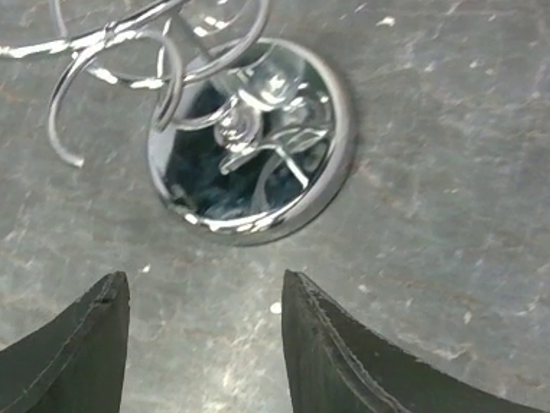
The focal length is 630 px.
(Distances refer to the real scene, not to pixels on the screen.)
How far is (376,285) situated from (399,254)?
0.074 ft

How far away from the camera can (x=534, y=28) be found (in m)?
0.393

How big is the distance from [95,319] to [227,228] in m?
0.296

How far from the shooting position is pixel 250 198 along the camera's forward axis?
40.1 centimetres

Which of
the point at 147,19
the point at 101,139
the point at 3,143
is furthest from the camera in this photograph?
the point at 3,143

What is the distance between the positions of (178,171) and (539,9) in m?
0.246

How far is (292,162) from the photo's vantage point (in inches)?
15.73

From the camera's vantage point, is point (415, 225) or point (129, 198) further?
point (129, 198)

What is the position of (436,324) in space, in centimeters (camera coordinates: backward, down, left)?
(-36.2, 6.6, -9.0)

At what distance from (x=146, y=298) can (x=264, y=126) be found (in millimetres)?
141

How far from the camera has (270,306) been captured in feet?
1.291

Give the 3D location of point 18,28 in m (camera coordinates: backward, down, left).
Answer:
(-0.533, -0.158, 0.228)

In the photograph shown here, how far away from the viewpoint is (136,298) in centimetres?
42.3

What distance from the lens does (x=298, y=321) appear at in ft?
0.390

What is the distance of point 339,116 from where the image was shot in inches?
15.69

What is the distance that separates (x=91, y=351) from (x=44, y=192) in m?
0.406

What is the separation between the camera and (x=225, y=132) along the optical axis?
1.336 ft

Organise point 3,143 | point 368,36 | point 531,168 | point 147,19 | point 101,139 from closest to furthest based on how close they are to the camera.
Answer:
point 147,19, point 531,168, point 368,36, point 101,139, point 3,143

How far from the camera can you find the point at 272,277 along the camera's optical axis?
0.399m

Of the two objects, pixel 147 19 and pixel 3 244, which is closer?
pixel 147 19

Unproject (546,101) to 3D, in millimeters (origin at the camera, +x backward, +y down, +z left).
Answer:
(-379, -61, -156)

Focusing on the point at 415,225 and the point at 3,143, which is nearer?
the point at 415,225

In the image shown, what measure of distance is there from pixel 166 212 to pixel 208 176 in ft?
0.148
